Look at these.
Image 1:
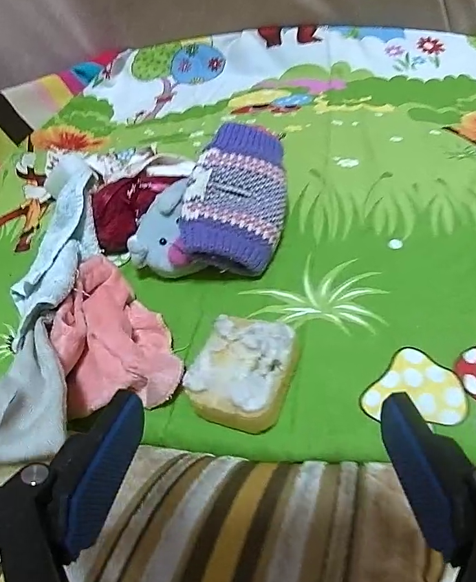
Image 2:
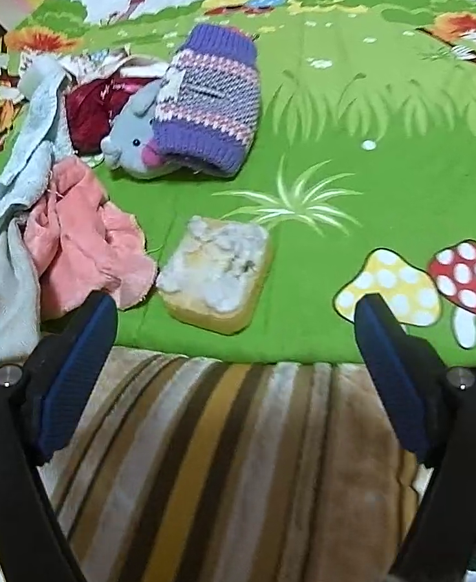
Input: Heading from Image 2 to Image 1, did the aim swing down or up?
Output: up
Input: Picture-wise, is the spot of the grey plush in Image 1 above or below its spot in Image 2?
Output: below
